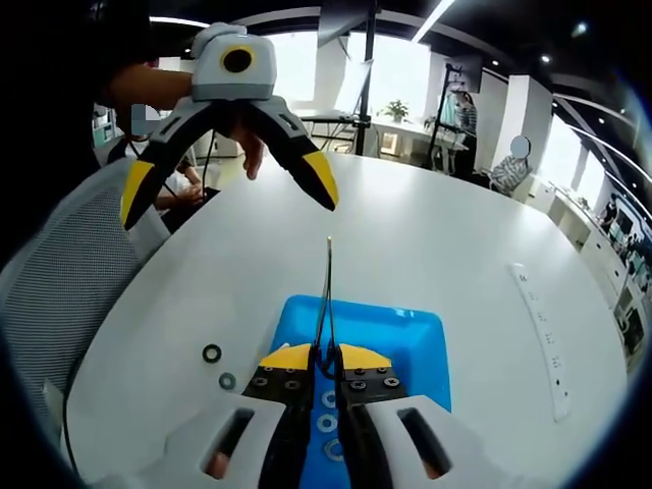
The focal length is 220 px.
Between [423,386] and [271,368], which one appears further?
[423,386]

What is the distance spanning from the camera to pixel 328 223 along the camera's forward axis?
0.332 meters

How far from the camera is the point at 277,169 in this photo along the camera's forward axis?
1.674 feet

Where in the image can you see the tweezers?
(328,296)

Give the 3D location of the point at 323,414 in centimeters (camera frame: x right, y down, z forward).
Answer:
(-0.3, 12.5, 12.9)

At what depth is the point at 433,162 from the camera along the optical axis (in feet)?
6.477

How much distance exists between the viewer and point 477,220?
0.400 meters

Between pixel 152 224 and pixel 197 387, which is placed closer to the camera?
pixel 197 387

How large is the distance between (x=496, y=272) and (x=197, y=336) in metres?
0.419

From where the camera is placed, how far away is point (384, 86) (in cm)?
271.5

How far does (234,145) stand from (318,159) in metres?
3.466

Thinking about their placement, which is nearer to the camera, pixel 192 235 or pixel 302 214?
pixel 192 235

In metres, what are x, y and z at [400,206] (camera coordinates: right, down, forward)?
(0.145, -0.085, 0.401)

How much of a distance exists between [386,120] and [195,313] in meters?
2.910

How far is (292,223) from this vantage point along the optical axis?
0.325m

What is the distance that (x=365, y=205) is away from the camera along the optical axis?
0.390m

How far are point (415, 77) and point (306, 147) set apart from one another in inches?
157.25

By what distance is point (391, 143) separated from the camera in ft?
10.465
